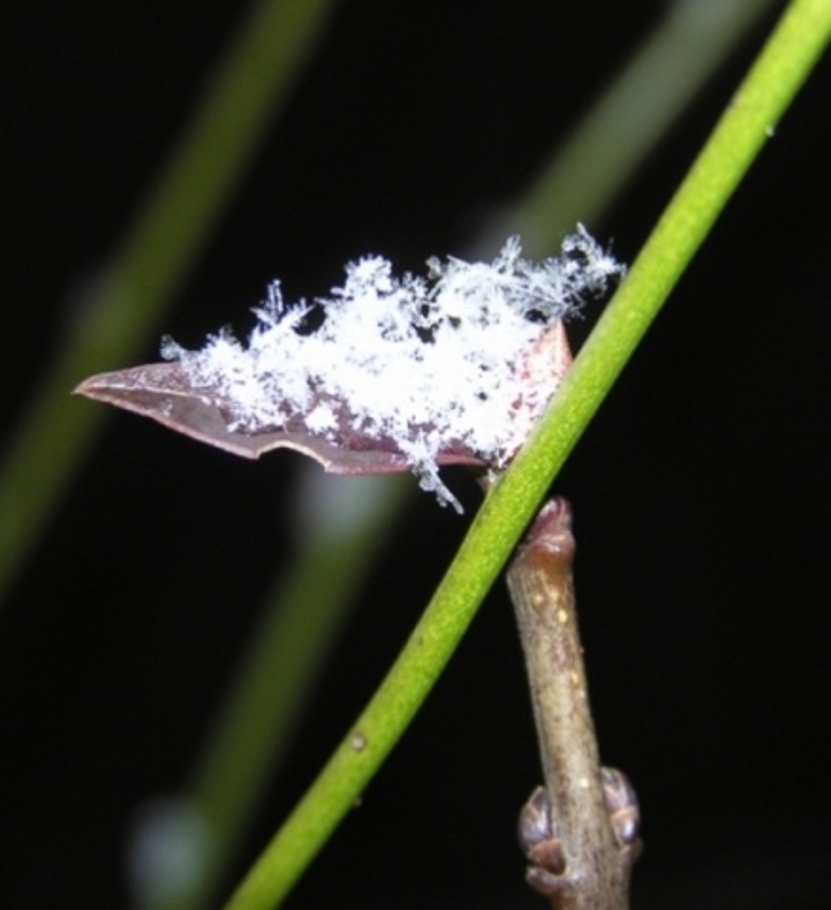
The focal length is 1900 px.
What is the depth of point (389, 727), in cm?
8.5
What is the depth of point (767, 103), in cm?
7.5
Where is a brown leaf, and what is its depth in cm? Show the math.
Location: (215, 423)
Edge pixels: (78, 385), (480, 465)
Apparent size = √((480 − 78)² + (465 − 385)²) = 410 px
Real size ≈ 1.8 cm
Depth = focal length × real size ÷ apparent size = 1900 × 1.8 ÷ 410 = 8.3 cm
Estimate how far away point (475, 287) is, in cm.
9.4
